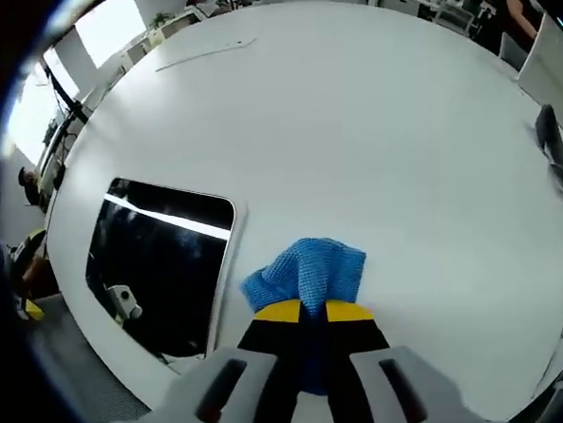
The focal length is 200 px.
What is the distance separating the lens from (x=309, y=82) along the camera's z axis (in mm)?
212

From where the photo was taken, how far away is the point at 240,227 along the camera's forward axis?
15.0 centimetres

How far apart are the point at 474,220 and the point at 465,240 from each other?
0.026 meters

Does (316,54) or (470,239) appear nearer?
(470,239)

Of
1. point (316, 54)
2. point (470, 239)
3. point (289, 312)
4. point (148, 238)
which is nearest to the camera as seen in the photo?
point (289, 312)

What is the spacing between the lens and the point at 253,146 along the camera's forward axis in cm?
18.3

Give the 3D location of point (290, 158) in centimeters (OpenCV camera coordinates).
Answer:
(0.8, -4.7, 17.1)

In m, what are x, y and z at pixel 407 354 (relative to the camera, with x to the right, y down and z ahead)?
(0.044, 0.053, 0.048)

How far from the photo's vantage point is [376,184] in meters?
0.149

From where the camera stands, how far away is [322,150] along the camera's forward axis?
0.553 ft

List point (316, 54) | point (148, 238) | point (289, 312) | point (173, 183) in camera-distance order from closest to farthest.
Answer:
point (289, 312) → point (148, 238) → point (173, 183) → point (316, 54)

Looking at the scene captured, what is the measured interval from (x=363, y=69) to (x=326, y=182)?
19.9 centimetres

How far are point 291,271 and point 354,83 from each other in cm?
23.1

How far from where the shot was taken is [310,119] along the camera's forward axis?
18.5cm

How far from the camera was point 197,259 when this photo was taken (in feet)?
0.481

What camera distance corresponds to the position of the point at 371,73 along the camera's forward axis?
20.7 cm

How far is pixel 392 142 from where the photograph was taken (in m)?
0.161

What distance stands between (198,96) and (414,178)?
296 mm

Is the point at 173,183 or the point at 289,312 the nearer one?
the point at 289,312

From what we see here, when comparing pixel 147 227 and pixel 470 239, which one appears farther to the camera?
pixel 147 227

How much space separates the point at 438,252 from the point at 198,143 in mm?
254

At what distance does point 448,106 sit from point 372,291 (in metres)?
0.259

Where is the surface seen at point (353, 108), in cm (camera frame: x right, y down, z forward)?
(7.5, -11.0, 18.3)
